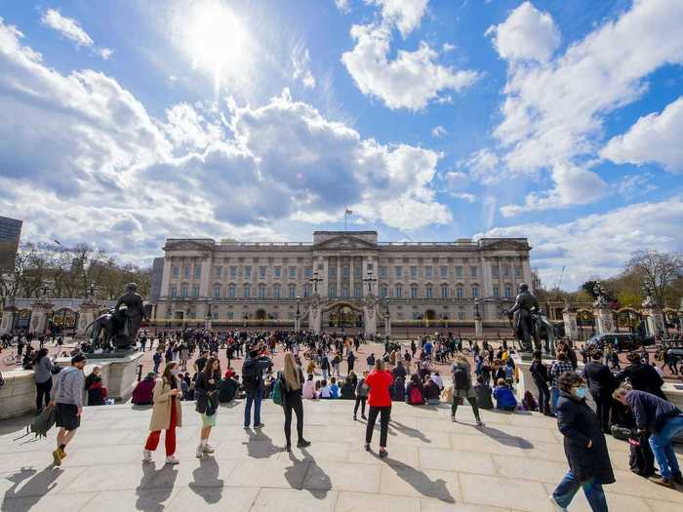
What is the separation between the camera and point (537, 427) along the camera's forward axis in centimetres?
771

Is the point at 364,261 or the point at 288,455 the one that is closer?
the point at 288,455

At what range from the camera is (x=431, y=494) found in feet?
16.0

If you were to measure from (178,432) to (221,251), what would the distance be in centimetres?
6869

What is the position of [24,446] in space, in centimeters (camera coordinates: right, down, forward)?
(-601, 361, 650)

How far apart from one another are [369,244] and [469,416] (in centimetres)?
6246

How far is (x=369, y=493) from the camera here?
4.86 m

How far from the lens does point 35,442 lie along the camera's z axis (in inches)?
264

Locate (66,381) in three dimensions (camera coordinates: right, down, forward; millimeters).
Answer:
(-4638, 2125, 5789)

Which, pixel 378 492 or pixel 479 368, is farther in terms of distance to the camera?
pixel 479 368

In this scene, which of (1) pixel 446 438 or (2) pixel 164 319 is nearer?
(1) pixel 446 438

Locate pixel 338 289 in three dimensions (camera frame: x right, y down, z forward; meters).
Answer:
(-0.69, 6.71, 69.38)

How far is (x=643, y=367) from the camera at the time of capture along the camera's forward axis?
6426 mm

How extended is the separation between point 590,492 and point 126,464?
6800mm

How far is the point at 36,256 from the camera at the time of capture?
193ft

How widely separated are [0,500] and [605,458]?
7740 millimetres

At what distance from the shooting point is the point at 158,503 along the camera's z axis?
4582 millimetres

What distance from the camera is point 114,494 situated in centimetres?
480

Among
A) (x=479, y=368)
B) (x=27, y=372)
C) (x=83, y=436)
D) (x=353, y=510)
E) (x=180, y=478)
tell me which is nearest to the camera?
(x=353, y=510)

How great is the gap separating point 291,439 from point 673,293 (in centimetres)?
7317

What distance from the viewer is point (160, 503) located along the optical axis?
4582 millimetres

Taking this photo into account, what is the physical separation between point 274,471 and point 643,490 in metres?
5.58

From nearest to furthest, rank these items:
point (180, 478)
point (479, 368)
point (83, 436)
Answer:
point (180, 478) → point (83, 436) → point (479, 368)
